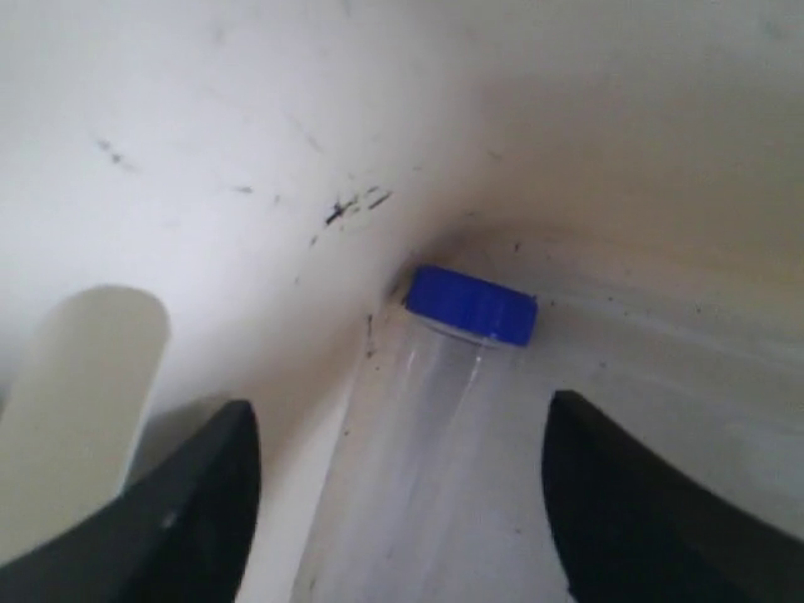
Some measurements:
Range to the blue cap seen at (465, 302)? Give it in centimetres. 15.2
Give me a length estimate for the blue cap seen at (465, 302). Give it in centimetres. 3.2
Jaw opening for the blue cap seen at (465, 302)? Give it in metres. 0.013
